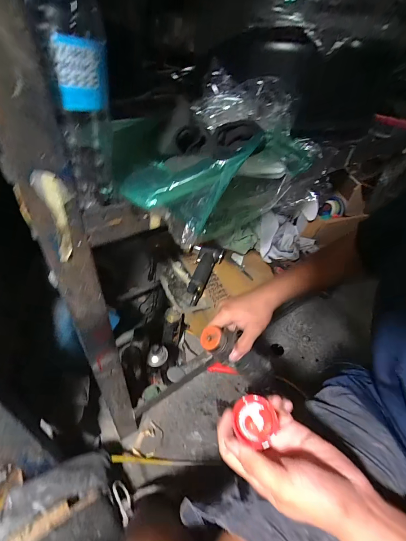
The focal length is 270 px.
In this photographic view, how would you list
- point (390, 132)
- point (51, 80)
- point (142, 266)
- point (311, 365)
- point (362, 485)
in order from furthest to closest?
point (142, 266), point (311, 365), point (390, 132), point (362, 485), point (51, 80)

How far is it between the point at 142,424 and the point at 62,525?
0.977 ft

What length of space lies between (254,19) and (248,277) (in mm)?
507

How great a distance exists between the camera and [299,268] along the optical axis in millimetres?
460

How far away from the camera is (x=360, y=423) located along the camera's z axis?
1.157 ft

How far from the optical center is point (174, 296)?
645 millimetres

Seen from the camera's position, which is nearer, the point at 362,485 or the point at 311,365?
the point at 362,485

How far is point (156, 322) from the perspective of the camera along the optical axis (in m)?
0.87

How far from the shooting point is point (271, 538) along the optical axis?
235 mm

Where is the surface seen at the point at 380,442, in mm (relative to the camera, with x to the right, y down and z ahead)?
(217, 210, 327)

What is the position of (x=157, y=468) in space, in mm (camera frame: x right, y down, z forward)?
(-113, 491, 666)

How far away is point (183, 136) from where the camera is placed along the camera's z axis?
1.292 ft

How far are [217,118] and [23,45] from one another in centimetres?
34.5

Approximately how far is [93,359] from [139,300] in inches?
25.04

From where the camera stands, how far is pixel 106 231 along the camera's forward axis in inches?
12.53

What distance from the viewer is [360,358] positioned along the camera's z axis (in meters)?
0.93

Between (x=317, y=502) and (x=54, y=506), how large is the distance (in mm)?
485

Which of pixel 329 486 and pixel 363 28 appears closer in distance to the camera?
pixel 329 486

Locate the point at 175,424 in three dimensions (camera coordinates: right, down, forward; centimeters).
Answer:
(-7.6, 42.9, 74.6)

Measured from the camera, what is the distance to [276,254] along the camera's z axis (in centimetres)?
75.6

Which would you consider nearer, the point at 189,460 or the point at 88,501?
the point at 88,501

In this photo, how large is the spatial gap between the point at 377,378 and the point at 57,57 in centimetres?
47.2

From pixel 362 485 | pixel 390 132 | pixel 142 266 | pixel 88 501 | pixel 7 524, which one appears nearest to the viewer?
pixel 362 485
